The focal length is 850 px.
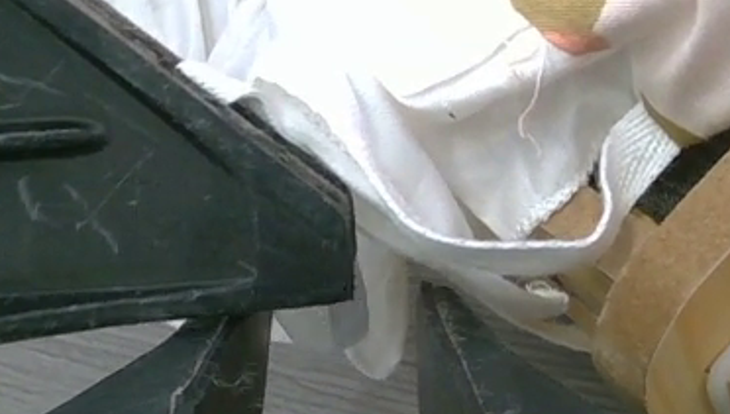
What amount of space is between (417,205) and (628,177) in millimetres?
31

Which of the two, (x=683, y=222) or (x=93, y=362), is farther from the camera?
(x=93, y=362)

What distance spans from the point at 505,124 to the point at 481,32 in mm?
13

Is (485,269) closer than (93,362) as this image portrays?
Yes

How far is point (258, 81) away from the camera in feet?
0.38

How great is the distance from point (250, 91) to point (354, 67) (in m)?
0.01

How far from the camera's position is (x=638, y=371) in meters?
0.10

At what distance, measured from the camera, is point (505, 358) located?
0.11 metres

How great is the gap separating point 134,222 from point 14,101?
21mm

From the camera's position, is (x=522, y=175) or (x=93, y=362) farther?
(x=93, y=362)

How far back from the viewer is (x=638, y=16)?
0.329 feet

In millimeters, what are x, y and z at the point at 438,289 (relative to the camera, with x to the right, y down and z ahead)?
(12, 13, 139)

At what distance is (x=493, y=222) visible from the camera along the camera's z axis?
123mm

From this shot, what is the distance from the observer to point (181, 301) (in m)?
0.11

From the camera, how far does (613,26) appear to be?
0.331ft

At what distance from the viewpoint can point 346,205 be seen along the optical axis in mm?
113

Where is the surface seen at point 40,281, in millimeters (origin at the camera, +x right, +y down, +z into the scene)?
(-41, 9, 107)

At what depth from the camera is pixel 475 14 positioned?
0.11 m

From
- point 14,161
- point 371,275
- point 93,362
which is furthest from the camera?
point 93,362

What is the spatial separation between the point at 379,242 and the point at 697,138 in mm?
47

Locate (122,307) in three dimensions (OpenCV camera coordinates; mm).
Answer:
(-30, 13, 106)

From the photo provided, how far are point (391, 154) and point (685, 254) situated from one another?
0.128ft

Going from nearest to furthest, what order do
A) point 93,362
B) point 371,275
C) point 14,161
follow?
1. point 14,161
2. point 371,275
3. point 93,362
